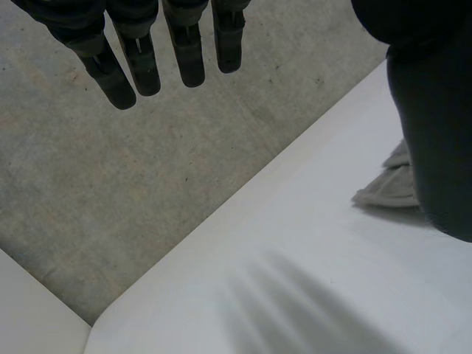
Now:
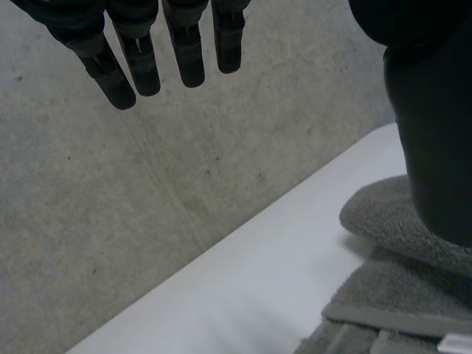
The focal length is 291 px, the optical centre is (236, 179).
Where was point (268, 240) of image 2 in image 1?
[341, 130]
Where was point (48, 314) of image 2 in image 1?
[157, 216]
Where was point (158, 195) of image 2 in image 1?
[229, 107]
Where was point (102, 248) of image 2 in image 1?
[189, 159]
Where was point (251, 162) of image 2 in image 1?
[309, 67]
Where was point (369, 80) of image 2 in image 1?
out of view
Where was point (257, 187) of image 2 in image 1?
[316, 92]
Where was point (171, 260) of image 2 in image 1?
[248, 166]
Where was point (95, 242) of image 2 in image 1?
[183, 154]
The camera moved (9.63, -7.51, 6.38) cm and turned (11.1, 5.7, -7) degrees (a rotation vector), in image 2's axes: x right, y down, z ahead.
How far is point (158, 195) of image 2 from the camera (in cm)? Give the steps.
Same point in image 1: (229, 107)
Lens distortion: small
With the camera's turn undone = (229, 107) rotated by (-11.1, -5.7, 7) degrees = (206, 162)
Disparity in x = 206 - 158 = 48 px
Pixels from centre = 206 - 236 = -30 px
Depth = (focal length * move right - pixels from centre * move ahead) / disparity = (291 * 9.63 - (-30) * 6.38) / 48 = (2802.33 - (-191.4)) / 48 = 2993.73 / 48 = 62.4 cm
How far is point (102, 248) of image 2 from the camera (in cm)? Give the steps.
Same point in image 1: (189, 159)
Lens distortion: small
With the camera's turn undone = (189, 159) rotated by (-11.1, -5.7, 7) degrees = (158, 208)
Disparity in x = 158 - 102 = 56 px
Pixels from centre = 158 - 236 = -78 px
Depth = (focal length * move right - pixels from centre * move ahead) / disparity = (291 * 9.63 - (-78) * 6.38) / 56 = (2802.33 - (-497.64)) / 56 = 3299.97 / 56 = 58.9 cm
